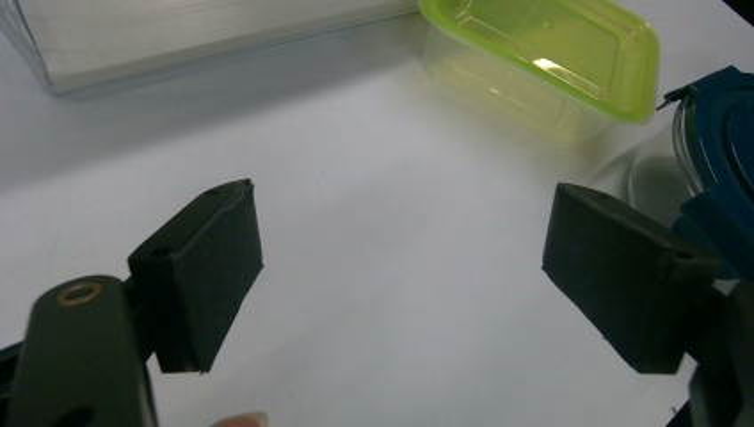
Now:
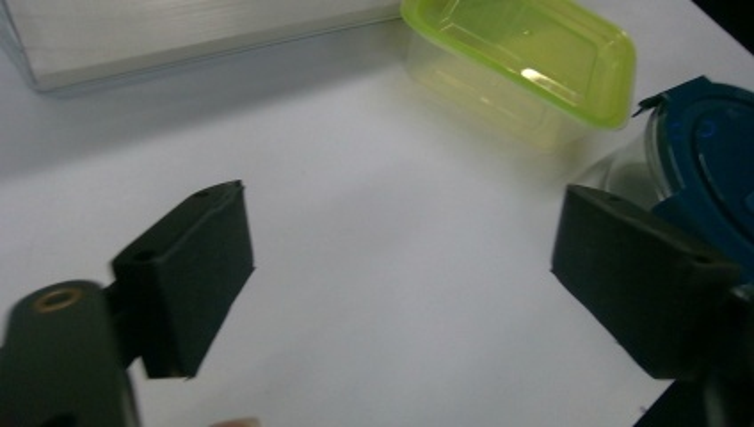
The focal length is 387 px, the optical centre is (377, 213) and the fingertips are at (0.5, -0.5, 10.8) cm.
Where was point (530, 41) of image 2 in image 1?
[550, 34]
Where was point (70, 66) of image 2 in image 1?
[85, 68]
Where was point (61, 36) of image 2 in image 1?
[75, 37]
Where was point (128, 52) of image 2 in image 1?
[143, 52]
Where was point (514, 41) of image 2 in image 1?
[534, 34]
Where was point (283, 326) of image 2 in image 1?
[293, 321]
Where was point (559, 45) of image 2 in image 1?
[579, 37]
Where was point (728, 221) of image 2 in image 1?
out of view
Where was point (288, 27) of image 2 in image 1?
[304, 24]
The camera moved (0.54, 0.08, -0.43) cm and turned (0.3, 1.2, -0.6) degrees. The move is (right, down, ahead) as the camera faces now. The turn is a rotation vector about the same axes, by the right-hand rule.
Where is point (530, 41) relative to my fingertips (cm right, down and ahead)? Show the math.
Match in image 1: (550, 34)
Lens distortion: small, but there's too little parallax to triangulate reliably
Estimated depth ≈ 25.4 cm
Right of the camera ≈ 10.2 cm
Down from the camera ≈ -11.4 cm
From the fingertips = (right, down, depth) − fingertips = (10.2, -11.4, 25.4) − (0.5, -0.5, 10.8) = (9.7, -10.9, 14.6) cm
Would the fingertips close on that exact spot? no
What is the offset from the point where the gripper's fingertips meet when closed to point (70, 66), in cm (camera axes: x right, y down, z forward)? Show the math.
Match in image 1: (85, 68)
Lens distortion: small
Without the rotation = (85, 68) rotated by (-0.3, -1.2, 0.6) degrees = (74, 65)
Parallax in x = 74 − 70 = 4 px, too small to triangulate
Estimated depth ≈ 20.1 cm
Right of the camera ≈ -16.1 cm
Down from the camera ≈ -7.7 cm
From the fingertips = (right, down, depth) − fingertips = (-16.1, -7.7, 20.1) − (0.5, -0.5, 10.8) = (-16.6, -7.2, 9.3) cm
Would the fingertips close on that exact spot? no
